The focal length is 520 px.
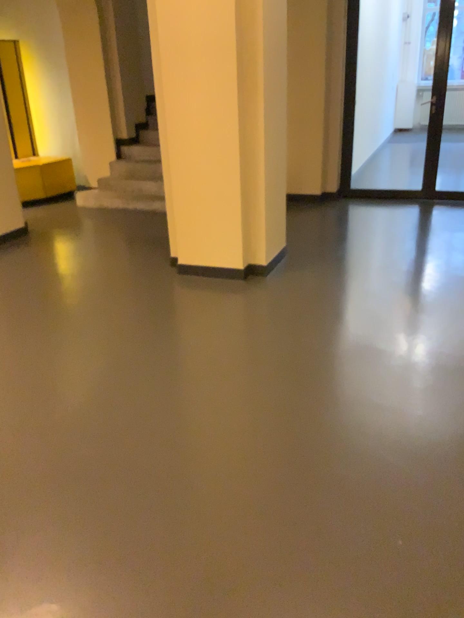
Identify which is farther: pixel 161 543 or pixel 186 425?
pixel 186 425

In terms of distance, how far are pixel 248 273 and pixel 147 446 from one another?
6.60 feet

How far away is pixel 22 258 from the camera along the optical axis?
4.65m

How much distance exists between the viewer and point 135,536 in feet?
5.62

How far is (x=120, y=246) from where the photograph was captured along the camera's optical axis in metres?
4.80

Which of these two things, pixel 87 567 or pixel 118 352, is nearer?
pixel 87 567

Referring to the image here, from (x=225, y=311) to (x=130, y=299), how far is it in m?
0.71

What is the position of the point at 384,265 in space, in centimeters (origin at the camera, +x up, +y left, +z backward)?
(28, -117, -398)

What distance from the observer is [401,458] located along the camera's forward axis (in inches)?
79.4

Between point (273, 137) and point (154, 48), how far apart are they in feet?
3.27

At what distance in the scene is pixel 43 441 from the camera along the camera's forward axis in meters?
2.19

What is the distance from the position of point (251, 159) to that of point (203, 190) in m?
0.40

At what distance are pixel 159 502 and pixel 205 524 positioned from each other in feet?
0.65

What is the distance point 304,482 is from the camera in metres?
1.91

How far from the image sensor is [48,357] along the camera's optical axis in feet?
9.45

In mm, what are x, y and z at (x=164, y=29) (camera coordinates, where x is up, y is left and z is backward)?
(1752, 427, -3342)

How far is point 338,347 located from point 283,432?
0.81m

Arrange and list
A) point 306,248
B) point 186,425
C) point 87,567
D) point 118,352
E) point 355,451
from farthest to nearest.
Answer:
point 306,248 → point 118,352 → point 186,425 → point 355,451 → point 87,567

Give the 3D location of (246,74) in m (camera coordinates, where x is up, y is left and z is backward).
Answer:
(1.50, -0.10, -3.43)

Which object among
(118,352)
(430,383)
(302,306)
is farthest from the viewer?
(302,306)

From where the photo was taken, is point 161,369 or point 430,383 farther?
point 161,369

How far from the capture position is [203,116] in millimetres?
3500

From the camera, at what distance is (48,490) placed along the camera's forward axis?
75.7 inches
